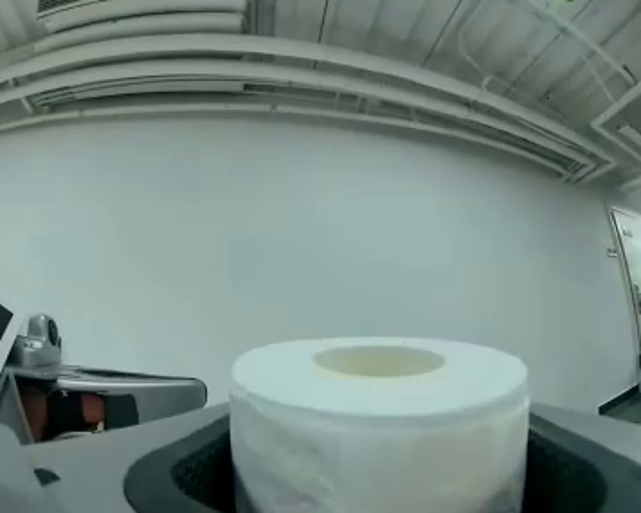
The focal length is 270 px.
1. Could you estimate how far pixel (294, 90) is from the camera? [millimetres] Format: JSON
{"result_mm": 1785}
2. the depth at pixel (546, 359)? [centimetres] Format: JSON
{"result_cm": 141.8}
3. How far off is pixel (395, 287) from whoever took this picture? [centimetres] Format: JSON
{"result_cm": 148.1}
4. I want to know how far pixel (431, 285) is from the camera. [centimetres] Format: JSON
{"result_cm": 150.6}
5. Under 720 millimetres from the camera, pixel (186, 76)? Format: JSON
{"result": false}
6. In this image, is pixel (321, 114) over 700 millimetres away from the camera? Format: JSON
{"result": true}
